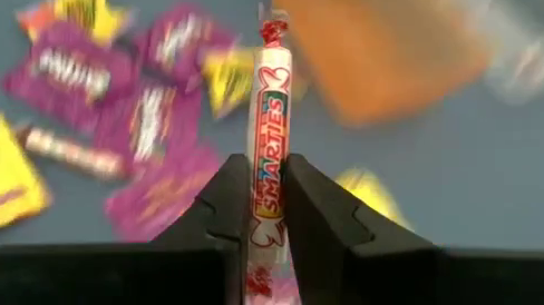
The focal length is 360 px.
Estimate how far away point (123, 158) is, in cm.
25.7
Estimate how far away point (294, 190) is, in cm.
8.8
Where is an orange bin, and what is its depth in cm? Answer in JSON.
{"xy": [388, 49], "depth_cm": 38.5}
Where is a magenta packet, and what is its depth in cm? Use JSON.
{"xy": [74, 76], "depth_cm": 27.5}
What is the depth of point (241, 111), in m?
0.303
